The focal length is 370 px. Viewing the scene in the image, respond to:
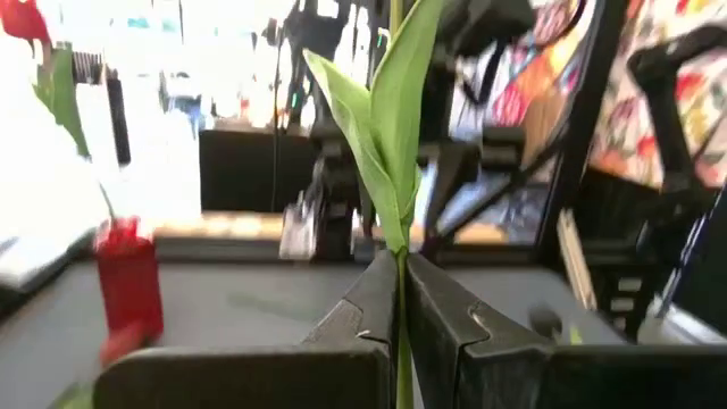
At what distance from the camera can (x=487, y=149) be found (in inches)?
11.58

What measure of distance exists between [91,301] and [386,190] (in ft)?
1.631

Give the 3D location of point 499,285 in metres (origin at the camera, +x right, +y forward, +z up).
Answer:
(0.205, 0.571, -0.121)

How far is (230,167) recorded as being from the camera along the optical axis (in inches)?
67.71

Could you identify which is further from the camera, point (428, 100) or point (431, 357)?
point (428, 100)

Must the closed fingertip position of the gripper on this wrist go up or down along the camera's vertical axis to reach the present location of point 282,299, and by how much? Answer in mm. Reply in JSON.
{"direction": "down", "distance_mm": 102}

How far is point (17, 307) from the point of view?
16.42 inches

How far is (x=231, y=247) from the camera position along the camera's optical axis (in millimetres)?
588

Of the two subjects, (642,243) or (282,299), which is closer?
(282,299)

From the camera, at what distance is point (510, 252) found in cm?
65.8

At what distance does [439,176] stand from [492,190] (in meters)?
0.333

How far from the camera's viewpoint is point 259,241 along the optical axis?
615 mm

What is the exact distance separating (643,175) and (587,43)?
214.2 cm

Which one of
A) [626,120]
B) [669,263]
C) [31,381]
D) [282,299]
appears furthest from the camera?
[626,120]

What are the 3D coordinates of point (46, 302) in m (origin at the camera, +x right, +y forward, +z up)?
(-0.383, 0.434, -0.113)

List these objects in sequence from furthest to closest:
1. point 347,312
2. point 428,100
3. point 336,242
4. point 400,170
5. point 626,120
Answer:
point 626,120
point 336,242
point 428,100
point 400,170
point 347,312

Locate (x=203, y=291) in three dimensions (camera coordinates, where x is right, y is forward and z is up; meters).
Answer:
(-0.217, 0.487, -0.111)

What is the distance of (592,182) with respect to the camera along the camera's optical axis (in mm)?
2547

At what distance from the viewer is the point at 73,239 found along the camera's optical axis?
548 mm

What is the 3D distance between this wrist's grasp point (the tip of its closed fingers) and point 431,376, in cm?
3.9

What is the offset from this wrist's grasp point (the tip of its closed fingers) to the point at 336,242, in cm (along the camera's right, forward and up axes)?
(-5.8, 47.1, -3.5)

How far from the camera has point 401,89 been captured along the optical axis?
0.351 feet

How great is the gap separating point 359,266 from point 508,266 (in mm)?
261

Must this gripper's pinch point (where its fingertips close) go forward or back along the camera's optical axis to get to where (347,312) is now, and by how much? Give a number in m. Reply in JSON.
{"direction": "back", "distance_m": 0.039}

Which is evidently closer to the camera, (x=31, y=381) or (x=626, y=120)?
(x=31, y=381)

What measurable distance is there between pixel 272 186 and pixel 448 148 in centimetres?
156.4

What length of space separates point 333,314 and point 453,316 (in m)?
0.023
